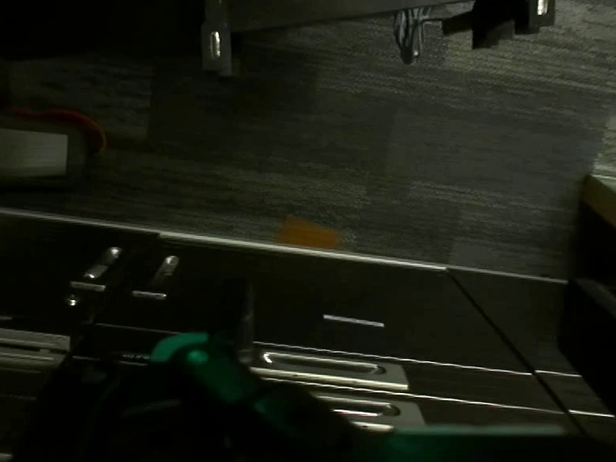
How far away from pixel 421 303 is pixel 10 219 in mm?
754

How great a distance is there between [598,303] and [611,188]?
1.343 meters

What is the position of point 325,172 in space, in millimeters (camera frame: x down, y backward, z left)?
(-130, -1291, -37)

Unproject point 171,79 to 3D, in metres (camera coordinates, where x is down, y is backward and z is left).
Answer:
(-0.322, -1.228, 0.290)

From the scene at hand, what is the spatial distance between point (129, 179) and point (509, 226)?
2.850ft

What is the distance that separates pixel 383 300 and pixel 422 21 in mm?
438

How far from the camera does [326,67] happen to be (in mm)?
1229

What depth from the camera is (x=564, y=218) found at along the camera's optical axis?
135.7 cm

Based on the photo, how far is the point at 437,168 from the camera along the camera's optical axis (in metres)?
1.303

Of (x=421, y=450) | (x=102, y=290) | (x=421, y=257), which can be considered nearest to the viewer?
(x=421, y=450)

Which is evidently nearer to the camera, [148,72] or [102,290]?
[102,290]

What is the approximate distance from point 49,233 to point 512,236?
0.987 metres

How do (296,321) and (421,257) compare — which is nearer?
(296,321)

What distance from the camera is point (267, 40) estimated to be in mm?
1210

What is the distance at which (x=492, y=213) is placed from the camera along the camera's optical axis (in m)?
1.339

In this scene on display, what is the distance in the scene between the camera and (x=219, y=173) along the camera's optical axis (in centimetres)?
128.9

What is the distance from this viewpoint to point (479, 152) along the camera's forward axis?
130.0 centimetres

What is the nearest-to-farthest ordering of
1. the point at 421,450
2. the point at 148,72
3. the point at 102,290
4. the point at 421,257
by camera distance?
the point at 421,450 → the point at 102,290 → the point at 148,72 → the point at 421,257

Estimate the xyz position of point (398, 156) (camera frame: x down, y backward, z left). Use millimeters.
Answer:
(-165, -1291, -201)

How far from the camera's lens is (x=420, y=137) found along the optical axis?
1.282m

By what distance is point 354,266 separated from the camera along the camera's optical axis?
1105 millimetres

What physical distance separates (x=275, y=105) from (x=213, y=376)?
117.9 cm
